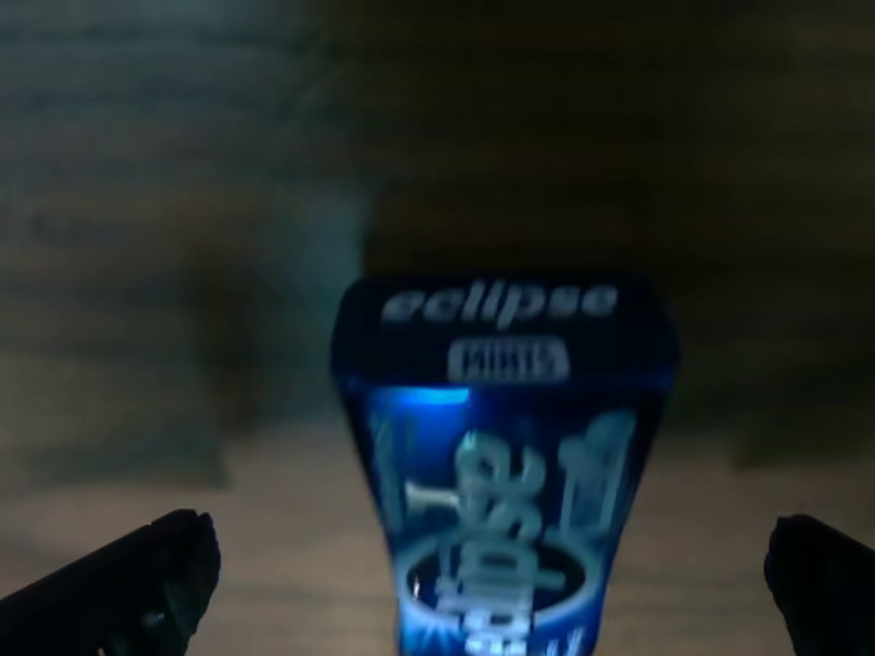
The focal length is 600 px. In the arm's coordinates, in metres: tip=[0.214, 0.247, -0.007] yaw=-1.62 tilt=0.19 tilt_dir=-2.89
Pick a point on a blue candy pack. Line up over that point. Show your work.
Blue candy pack: pixel (504, 372)
Spot straight below the gripper: (500, 516)
Offset right in the picture: about -0.001 m
Offset up in the picture: about 0.039 m
Picture right, in the arm's axes = (cos(yaw), sin(yaw)) = (cos(-1.62), sin(-1.62)) = (-0.049, -0.999)
Picture up, in the arm's axes = (-sin(yaw), cos(yaw)) = (0.999, -0.049)
Move = offset right * picture right + offset up * picture up = -0.001 * (-0.049, -0.999) + 0.039 * (0.999, -0.049) = (0.039, -0.001) m
New position = tip + move = (0.214, 0.247) + (0.039, -0.001) = (0.253, 0.246) m
Distance to move = sqrt(0.039^2 + (-0.001)^2) = 0.039 m
Lined up to begin with (within 0.02 m)? 0.039 >= 0.02, so no
